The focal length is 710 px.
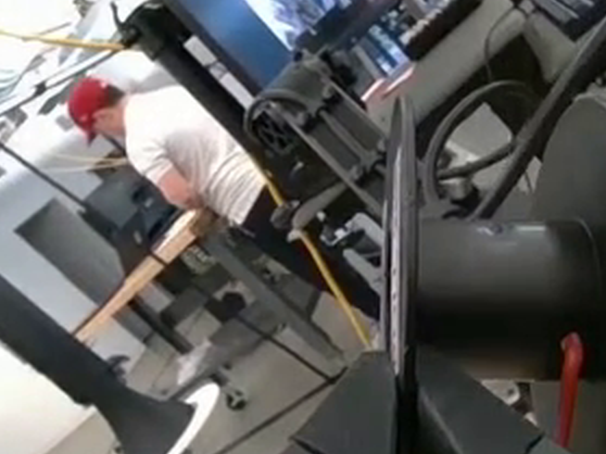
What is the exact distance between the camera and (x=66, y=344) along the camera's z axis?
2.028 meters

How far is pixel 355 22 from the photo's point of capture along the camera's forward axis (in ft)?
4.208

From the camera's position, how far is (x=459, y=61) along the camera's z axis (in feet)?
3.546

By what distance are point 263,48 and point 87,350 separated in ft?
4.371

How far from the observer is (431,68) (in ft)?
3.982

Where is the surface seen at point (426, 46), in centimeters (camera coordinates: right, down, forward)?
(23.6, -34.1, 133.6)

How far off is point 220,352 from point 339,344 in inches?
26.98

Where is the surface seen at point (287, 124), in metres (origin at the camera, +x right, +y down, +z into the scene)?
(-0.009, -0.067, 0.472)

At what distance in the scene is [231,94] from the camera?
1.118 metres

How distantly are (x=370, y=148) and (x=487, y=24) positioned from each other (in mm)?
790

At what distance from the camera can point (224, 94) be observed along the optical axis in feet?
3.629

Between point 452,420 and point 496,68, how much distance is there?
3.125ft

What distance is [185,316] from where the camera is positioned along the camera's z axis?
369.5cm

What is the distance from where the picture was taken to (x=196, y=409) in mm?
2072

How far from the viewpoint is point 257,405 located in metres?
3.641

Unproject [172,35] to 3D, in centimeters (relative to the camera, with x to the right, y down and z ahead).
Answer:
(-19.7, -29.1, 109.7)
